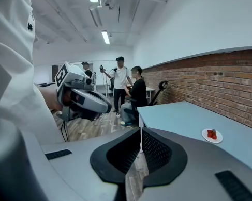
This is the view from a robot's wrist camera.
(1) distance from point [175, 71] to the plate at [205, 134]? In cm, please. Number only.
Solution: 116.2
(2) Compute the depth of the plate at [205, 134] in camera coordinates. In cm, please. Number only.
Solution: 33.8
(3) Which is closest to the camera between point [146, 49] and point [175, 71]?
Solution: point [175, 71]
